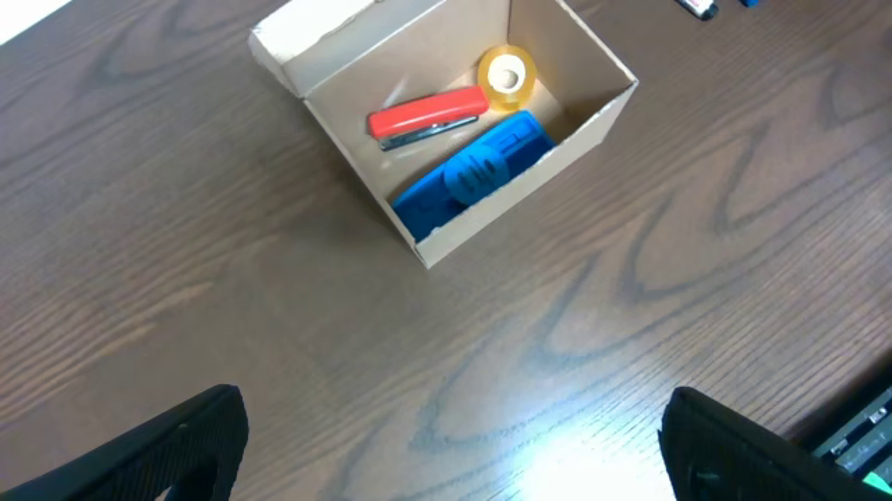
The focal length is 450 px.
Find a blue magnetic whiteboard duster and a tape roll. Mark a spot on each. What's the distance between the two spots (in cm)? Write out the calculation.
Blue magnetic whiteboard duster: pixel (509, 148), depth ≈ 37.7 cm
Tape roll: pixel (506, 71), depth ≈ 40.1 cm
Gap across the image ≈ 7.4 cm
Depth gap = 40.1 − 37.7 = 2.4 cm
Distance = √(gap across the image² + depth gap²) = √(7.4² + 2.4²) = 7.8 cm
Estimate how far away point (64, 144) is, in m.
0.430
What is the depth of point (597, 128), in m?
0.335
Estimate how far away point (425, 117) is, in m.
0.374
